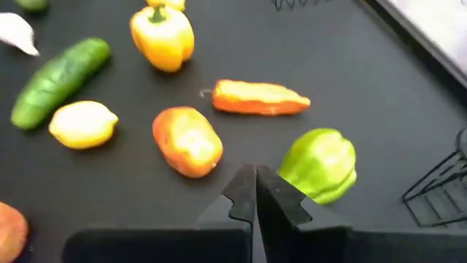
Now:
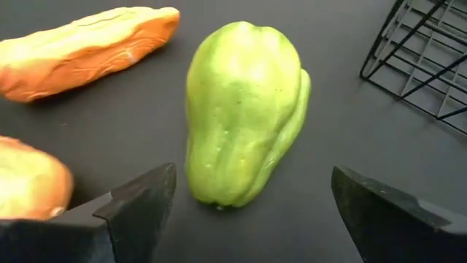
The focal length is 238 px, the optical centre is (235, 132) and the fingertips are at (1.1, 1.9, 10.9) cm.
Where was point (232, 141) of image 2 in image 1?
[298, 182]
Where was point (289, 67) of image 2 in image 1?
[347, 165]
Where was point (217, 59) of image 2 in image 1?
[312, 144]
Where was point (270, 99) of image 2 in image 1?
[326, 176]
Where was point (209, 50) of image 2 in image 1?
[311, 137]
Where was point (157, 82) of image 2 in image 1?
[278, 131]
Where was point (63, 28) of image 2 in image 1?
[252, 85]
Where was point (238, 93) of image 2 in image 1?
[312, 165]
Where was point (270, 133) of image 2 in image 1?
[316, 190]
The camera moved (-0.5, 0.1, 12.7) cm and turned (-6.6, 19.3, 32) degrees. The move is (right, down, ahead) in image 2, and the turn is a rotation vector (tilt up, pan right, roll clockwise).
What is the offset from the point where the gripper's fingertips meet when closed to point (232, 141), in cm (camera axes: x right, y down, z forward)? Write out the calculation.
Same point in image 1: (298, 182)
Lens distortion: small
Corrected for the turn = (298, 182) rotated by (6.6, -19.3, -32) degrees = (229, 136)
Shift in y = 136 - 141 = -5 px, too small to triangulate
Depth by eye ≈ 11.3 cm
Right of the camera = (x - centre x) × depth / focal length = (232 - 235) × 11.3 / 238 = -0.1 cm
Down from the camera = (y - centre y) × depth / focal length = (141 - 132) × 11.3 / 238 = 0.4 cm
Offset = (right, down, depth) - fingertips = (-0.1, 0.4, 11.3) - (1.1, 1.9, 10.9) = (-1.2, -1.5, 0.4) cm
Between the fingers? maybe
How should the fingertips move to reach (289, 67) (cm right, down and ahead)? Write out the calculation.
Same point in image 1: (347, 165)
Lens distortion: small
Corrected for the turn = (347, 165) rotated by (6.6, -19.3, -32) degrees = (257, 99)
Shift in x = 257 - 289 = -32 px
Pixels from centre = 257 - 235 = 22 px
Depth = (focal length × move right - pixels from centre × move ahead) / shift = (238 × (-0.5) - 22 × 12.7) / (-32) = (-119 - 279.4) / (-32) = -398.4 / (-32) = 12.4 cm
Right of the camera = (x - centre x) × depth / focal length = (289 - 235) × 12.4 / 238 = 2.8 cm
Down from the camera = (y - centre y) × depth / focal length = (67 - 132) × 12.4 / 238 = -3.4 cm
Offset = (right, down, depth) - fingertips = (2.8, -3.4, 12.4) - (1.1, 1.9, 10.9) = (1.7, -5.3, 1.5) cm
Between the fingers? no
